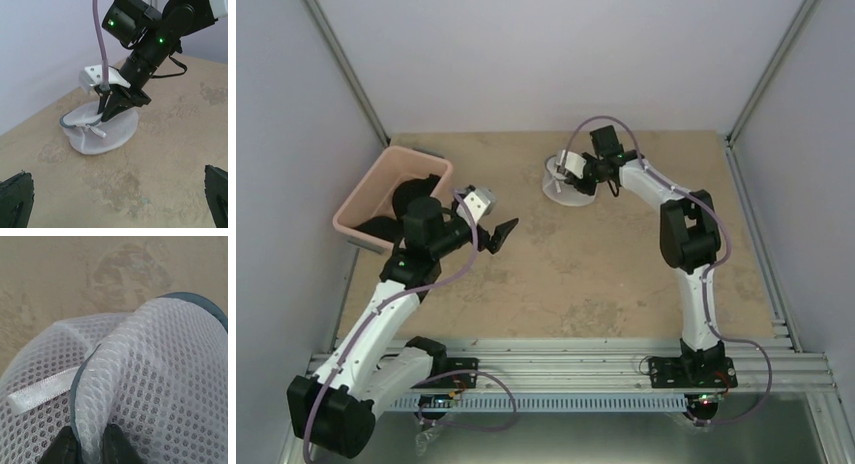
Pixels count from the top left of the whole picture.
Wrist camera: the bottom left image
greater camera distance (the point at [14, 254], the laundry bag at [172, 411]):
the point at [14, 254]
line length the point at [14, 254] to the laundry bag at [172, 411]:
16.7 cm
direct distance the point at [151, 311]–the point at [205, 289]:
15.5 cm
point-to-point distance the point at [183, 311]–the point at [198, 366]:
3.0 cm
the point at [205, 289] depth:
25.2 cm
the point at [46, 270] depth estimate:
19.6 cm
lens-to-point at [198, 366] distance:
12.2 cm
